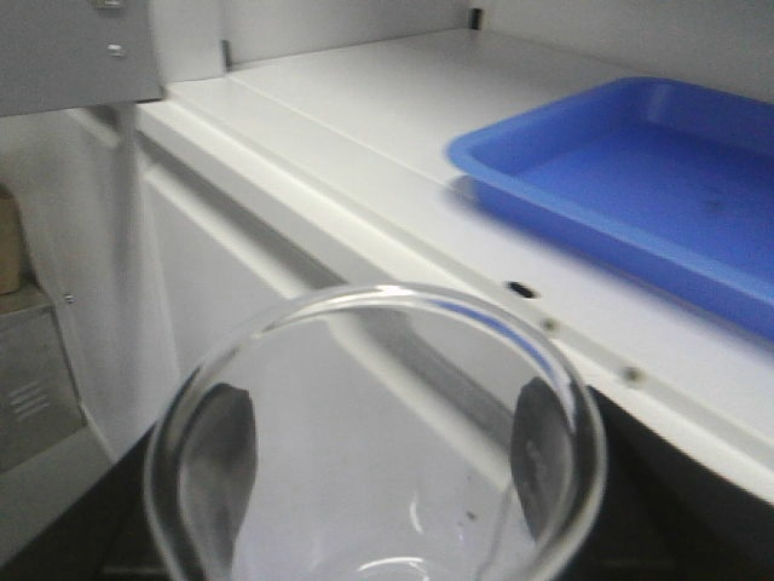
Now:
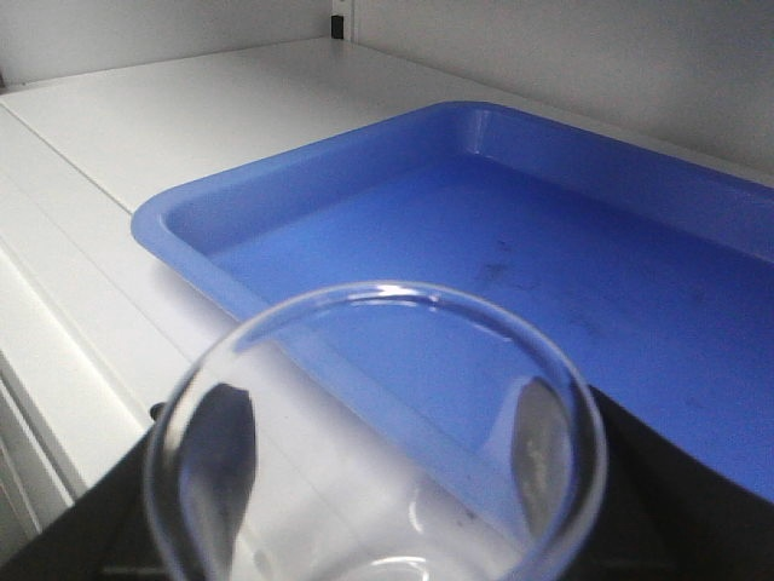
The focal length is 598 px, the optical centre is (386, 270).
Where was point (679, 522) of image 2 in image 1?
on the gripper
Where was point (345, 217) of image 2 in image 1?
[572, 165]
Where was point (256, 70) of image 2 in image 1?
[422, 55]
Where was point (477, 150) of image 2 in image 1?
[657, 119]
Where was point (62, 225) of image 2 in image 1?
[357, 168]
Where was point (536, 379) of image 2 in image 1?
on the gripper
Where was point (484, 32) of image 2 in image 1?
[628, 20]
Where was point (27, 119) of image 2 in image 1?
[265, 92]
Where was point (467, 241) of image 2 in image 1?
[681, 185]
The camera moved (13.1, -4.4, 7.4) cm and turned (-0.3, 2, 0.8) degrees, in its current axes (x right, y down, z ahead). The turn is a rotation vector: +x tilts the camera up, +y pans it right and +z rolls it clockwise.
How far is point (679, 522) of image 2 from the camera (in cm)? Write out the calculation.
In image 1: it moves with the camera, so can't triangulate
Depth by eye ≈ 7.1 cm
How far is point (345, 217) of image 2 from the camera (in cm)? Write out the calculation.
In image 1: (572, 165)
Lens distortion: small
With the camera's turn undone = (572, 165) rotated by (0.3, -2, -0.8) degrees = (548, 160)
Disparity in x = 548 − 345 = 203 px
Pixels from centre = 548 − 386 = 162 px
Depth = (focal length × move right − pixels from centre × move ahead) ÷ disparity = (598 × 13.1 − 162 × 7.4) ÷ 203 = (7833.8 − 1198.8) ÷ 203 = 6635 ÷ 203 = 32.7 cm
